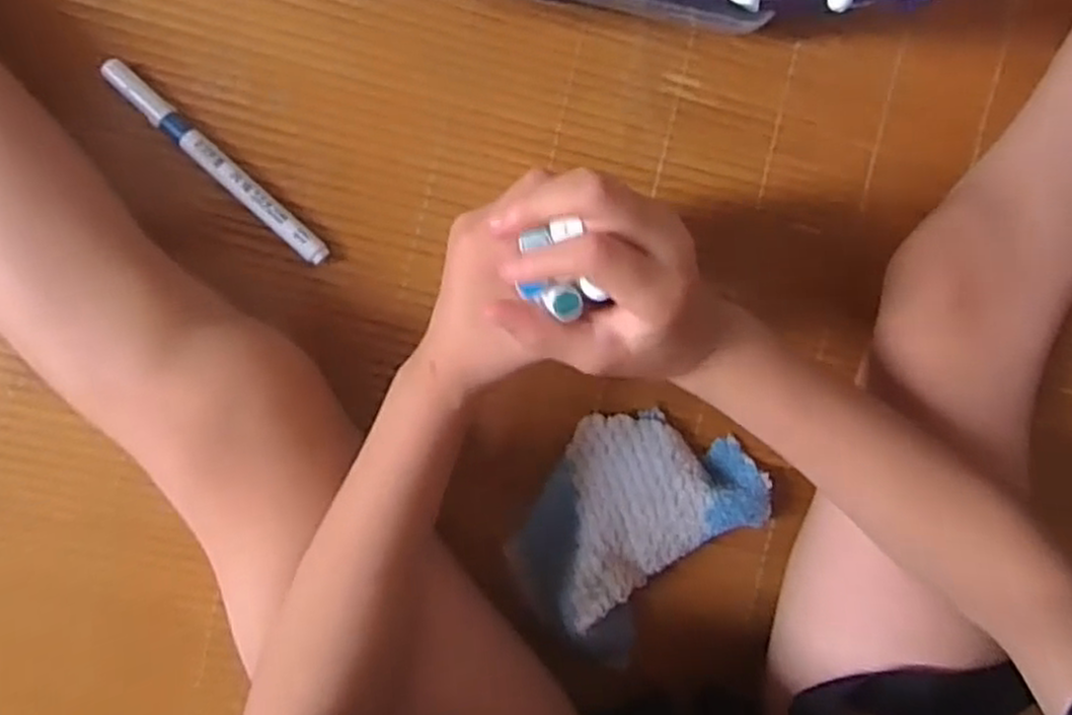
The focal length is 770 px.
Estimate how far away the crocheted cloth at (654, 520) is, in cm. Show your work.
Opposite edges: (542, 625), (733, 435)
Physical size parallel to the image plane ≈ 14.7 cm
Apparent size = √((733 - 542)² + (625 - 435)²) = 269 px
Distance = focal length · physical size / apparent size = 770 · 14.7 / 269 = 42.1 cm
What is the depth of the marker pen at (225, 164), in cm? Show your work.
Opposite edges: (103, 61), (325, 261)
Physical size parallel to the image plane ≈ 15.2 cm
Apparent size = √((325 - 103)² + (261 - 61)²) = 299 px
Distance = focal length · physical size / apparent size = 770 · 15.2 / 299 = 39.1 cm
